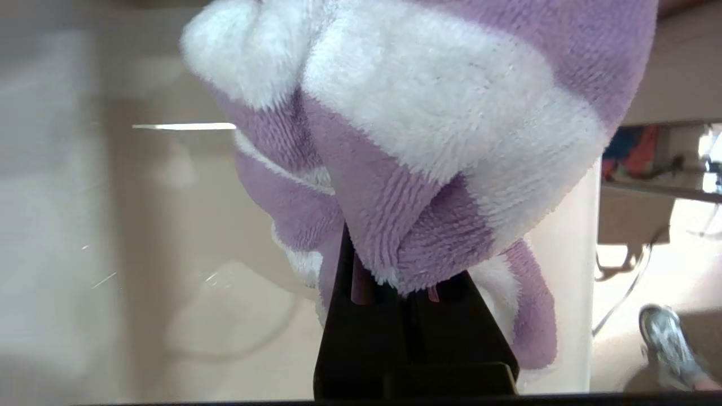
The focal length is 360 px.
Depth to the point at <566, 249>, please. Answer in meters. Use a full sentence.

The range from the camera to the point at <566, 249> is 0.299 meters.

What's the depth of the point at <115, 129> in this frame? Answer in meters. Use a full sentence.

The point at <115, 129> is at a depth of 0.273 meters.

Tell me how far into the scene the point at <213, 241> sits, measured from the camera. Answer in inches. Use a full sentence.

Along the camera's viewing axis, the point at <213, 241> is 11.5 inches out.

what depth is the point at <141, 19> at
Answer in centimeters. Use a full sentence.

From the viewpoint of this photo, the point at <141, 19> is 26.6 centimeters away.

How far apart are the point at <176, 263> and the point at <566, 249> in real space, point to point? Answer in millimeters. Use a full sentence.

The direct distance between the point at <176, 263> and the point at <566, 249> works out to 320 millimeters.

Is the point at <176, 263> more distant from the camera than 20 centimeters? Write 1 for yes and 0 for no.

1

